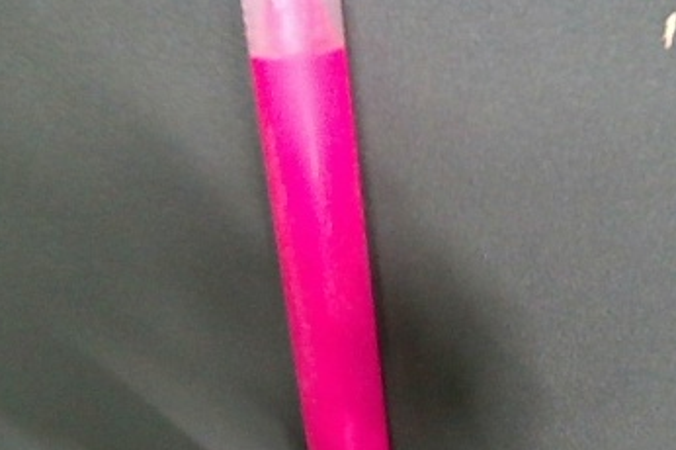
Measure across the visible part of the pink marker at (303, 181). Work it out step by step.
Physical size ~ 1.5 cm
Endpoints: (268, 185), (360, 175)
Apparent size = sqrt((360 - 268)**2 + (185 - 175)**2) = 93 px
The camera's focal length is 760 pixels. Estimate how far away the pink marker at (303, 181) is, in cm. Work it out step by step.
Depth = focal length * physical size / apparent size = 760 * 1.5 / 93 = 12.3 cm
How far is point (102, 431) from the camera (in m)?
0.163
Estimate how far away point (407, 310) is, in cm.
14.2
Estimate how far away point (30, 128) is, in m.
0.137
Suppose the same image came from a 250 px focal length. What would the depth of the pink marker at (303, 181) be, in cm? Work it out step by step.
Depth = focal length * physical size / apparent size = 250 * 1.5 / 93 = 4.0 cm
